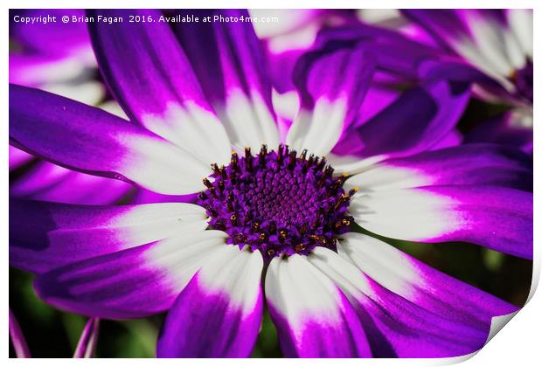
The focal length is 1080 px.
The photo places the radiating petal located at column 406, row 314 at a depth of 4 inches.
